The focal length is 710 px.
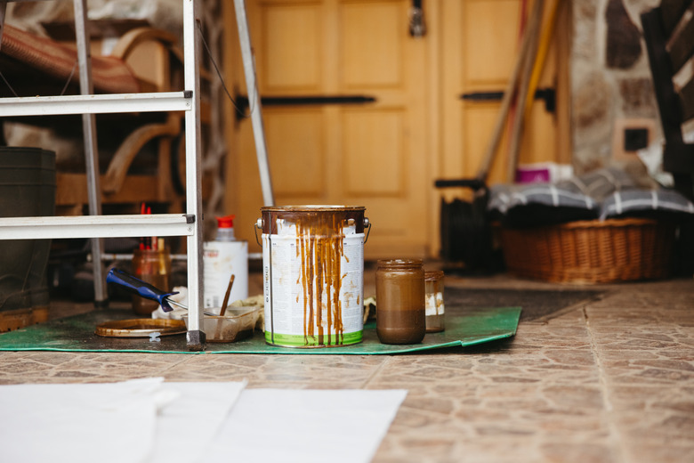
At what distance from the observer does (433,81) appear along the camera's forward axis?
3.74 m

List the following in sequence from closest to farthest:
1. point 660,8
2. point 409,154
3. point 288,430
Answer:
1. point 288,430
2. point 660,8
3. point 409,154

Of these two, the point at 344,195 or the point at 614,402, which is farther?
the point at 344,195

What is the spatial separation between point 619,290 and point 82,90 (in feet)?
6.28

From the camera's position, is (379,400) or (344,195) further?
(344,195)

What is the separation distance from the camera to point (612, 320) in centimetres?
187

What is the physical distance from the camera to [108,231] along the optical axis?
1.51 meters

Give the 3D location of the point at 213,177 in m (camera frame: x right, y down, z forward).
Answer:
(-0.69, -0.28, 3.67)

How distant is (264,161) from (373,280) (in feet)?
3.41

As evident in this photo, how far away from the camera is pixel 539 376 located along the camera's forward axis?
4.11ft

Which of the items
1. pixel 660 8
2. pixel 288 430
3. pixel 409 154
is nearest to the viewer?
pixel 288 430

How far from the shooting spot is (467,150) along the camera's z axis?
3770 millimetres

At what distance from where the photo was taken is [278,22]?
3.85m

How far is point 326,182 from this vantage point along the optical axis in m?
3.87

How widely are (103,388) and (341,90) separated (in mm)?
2876

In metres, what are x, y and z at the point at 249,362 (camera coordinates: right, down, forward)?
(-0.19, 0.26, 1.40)

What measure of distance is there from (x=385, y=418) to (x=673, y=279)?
231cm

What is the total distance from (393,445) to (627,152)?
9.46ft

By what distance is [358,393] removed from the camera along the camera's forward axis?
1.14 metres

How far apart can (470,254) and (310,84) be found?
4.50 feet

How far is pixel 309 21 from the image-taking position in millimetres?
3838

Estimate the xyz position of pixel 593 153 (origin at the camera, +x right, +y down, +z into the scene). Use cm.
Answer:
(118, -37, 342)

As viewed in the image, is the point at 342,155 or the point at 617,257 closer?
the point at 617,257
